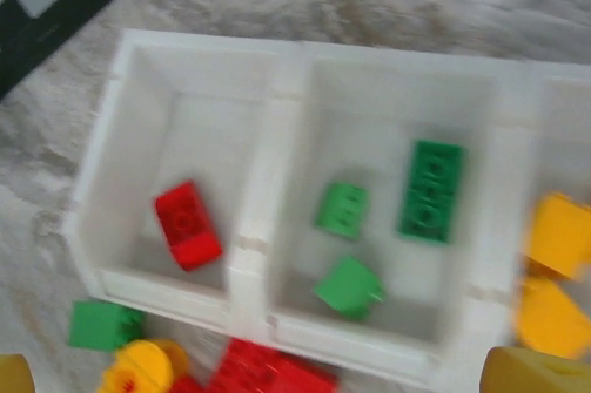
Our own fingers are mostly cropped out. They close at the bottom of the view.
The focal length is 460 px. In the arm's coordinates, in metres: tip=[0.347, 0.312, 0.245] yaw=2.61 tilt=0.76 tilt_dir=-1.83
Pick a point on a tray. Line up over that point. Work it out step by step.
Tray: at (269, 259)
Going straight down, the gripper lands at: (337, 346)
Gap right in the image ≈ -0.031 m
Gap up in the image ≈ 0.049 m
Image right, in the arm's axes = (cos(yaw), sin(yaw)) = (cos(2.61), sin(2.61)) = (-0.862, 0.507)
Image up, in the arm's axes = (-sin(yaw), cos(yaw)) = (-0.507, -0.862)
Move = gap right × image right + gap up × image up = -0.031 × (-0.862, 0.507) + 0.049 × (-0.507, -0.862) = (0.002, -0.058) m
Target = tip + move = (0.347, 0.312) + (0.002, -0.058) = (0.349, 0.254) m
Distance to move = √(0.002² + (-0.058)²) = 0.058 m
Already lined up (within 0.02 m)? 0.058 ≥ 0.02, so no
